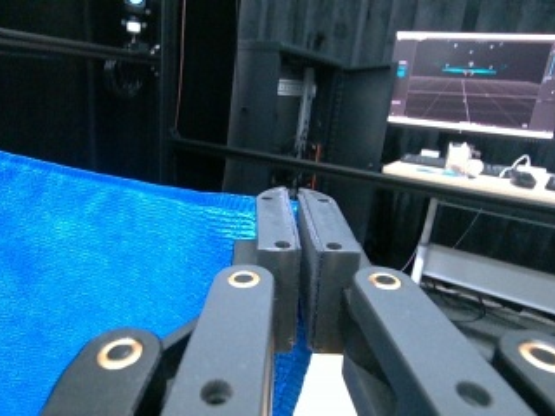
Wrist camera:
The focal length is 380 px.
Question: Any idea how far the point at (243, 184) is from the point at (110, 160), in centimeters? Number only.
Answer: 55.5

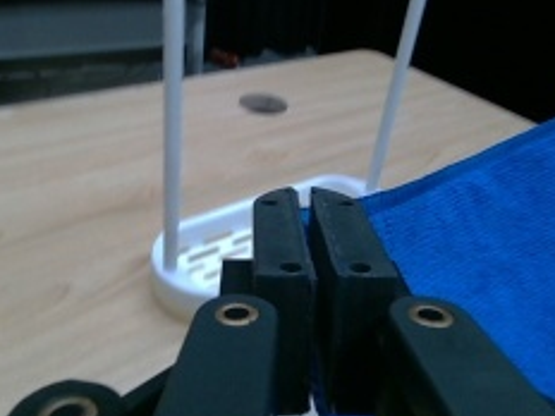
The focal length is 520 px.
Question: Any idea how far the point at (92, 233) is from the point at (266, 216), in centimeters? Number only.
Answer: 26.0

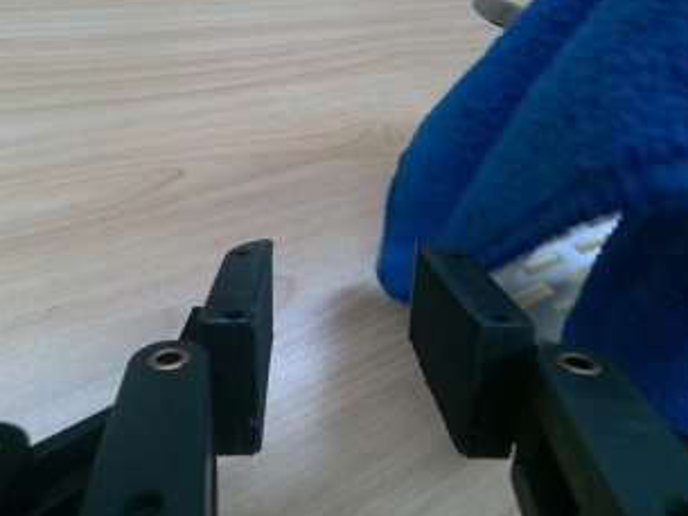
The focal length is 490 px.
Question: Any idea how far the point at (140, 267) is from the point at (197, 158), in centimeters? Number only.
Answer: 5.9

